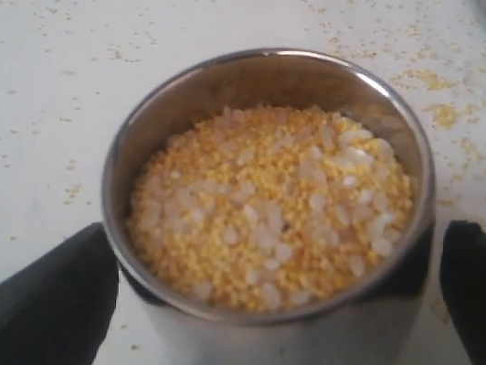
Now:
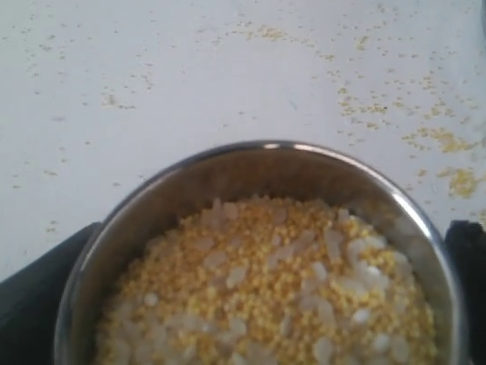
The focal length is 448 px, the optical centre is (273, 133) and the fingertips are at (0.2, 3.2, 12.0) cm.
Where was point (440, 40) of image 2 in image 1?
out of view
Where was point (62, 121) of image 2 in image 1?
[72, 75]
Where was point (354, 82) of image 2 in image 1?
[345, 32]
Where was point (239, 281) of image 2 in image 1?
[248, 160]
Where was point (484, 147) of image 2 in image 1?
[465, 85]
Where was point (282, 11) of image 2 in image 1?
out of view
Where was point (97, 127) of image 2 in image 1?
[105, 79]
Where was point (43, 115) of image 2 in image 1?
[54, 70]
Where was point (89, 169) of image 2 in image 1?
[101, 115]
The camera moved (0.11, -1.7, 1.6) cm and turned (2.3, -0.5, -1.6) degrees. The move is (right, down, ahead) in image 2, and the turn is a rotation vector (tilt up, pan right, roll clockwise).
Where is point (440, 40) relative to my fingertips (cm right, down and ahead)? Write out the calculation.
Same point in image 1: out of view, so can't triangulate
Estimated depth ~ 23.8 cm
Right of the camera = (x - centre x) * depth / focal length = (440 - 273) * 23.8 / 448 = 8.9 cm
Down from the camera = (y - centre y) * depth / focal length = (40 - 133) * 23.8 / 448 = -4.9 cm
Offset = (right, down, depth) - fingertips = (8.9, -4.9, 23.8) - (0.2, 3.2, 12.0) = (8.7, -8.1, 11.8) cm
Between the fingers? no
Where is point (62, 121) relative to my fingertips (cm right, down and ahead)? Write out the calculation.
Same point in image 1: (72, 75)
Lens distortion: small
Corrected for the turn = (72, 75) rotated by (-2.3, 0.5, 1.6) degrees = (79, 88)
Parallax in y = 88 - 121 = -33 px
Pixels from centre = 88 - 133 = -45 px
Depth = (focal length * move down - pixels from centre * move ahead) / parallax = (448 * (-1.7) - (-45) * 1.6) / (-33) = (-761.6 - (-72)) / (-33) = -689.6 / (-33) = 20.9 cm
Right of the camera = (x - centre x) * depth / focal length = (62 - 273) * 20.9 / 448 = -9.8 cm
Down from the camera = (y - centre y) * depth / focal length = (121 - 133) * 20.9 / 448 = -0.6 cm
Offset = (right, down, depth) - fingertips = (-9.8, -0.6, 20.9) - (0.2, 3.2, 12.0) = (-10.0, -3.8, 8.9) cm
Between the fingers? no
